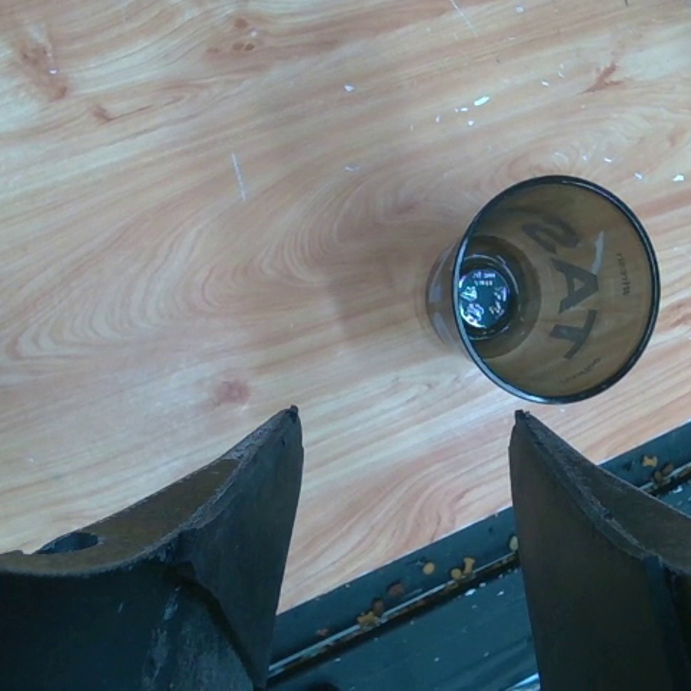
side shift to align with the cup at (542, 288) (m):
right: 0.07
